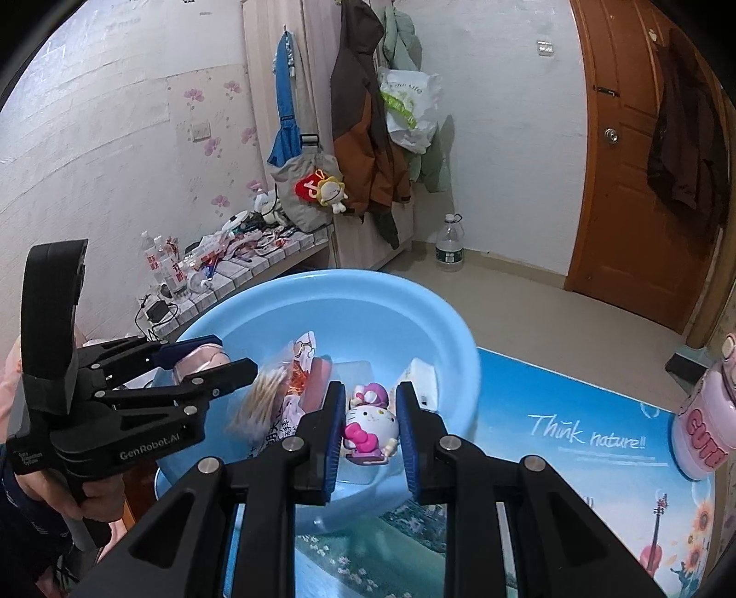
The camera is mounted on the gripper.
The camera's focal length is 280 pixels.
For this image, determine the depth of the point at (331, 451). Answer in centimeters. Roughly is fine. 8 centimeters
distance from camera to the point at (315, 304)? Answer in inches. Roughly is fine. 11 inches
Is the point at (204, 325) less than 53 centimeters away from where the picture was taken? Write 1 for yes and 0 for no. 1
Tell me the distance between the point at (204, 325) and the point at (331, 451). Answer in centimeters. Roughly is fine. 22 centimeters
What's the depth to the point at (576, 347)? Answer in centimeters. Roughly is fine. 96 centimeters
